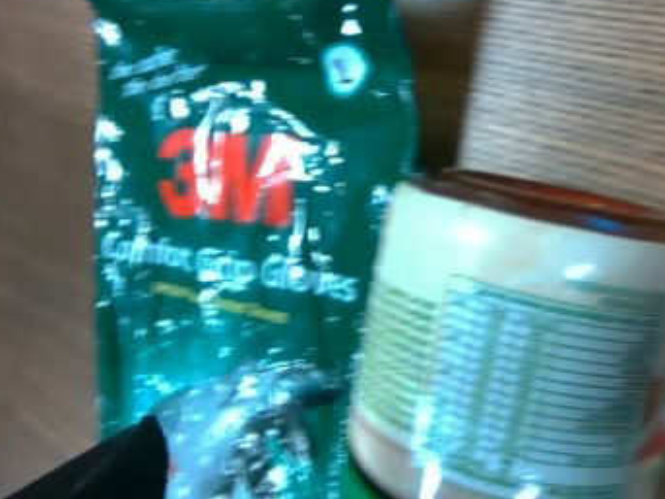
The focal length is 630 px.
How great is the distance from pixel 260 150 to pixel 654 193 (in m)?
0.12

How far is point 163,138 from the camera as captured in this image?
0.23 metres

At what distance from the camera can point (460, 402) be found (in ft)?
0.35

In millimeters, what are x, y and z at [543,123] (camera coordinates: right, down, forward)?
(57, -34, 161)

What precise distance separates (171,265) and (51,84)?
0.13 meters

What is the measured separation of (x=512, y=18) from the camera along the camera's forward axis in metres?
0.17

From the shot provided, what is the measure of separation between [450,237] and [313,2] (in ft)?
0.33

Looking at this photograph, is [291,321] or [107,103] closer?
[291,321]

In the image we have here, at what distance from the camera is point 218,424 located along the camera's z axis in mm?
218

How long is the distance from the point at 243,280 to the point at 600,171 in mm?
116

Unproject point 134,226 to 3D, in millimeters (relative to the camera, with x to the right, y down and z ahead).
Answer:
(-70, -9, 241)

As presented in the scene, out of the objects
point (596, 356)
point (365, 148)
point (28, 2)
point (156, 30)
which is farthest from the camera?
point (28, 2)

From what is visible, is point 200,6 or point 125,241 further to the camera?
point 125,241

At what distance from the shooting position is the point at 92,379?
0.29m

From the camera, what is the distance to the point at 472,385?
0.11 metres

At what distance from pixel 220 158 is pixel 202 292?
0.149ft

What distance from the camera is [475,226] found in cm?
10.4

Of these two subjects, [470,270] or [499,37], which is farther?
[499,37]

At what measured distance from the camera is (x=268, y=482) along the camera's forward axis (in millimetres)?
203

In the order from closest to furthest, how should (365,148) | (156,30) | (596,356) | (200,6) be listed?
(596,356)
(365,148)
(200,6)
(156,30)

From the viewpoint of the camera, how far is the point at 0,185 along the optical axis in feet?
1.08

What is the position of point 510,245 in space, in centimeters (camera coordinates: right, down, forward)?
(2.9, -0.1, 10.1)

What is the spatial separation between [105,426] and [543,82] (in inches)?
8.02
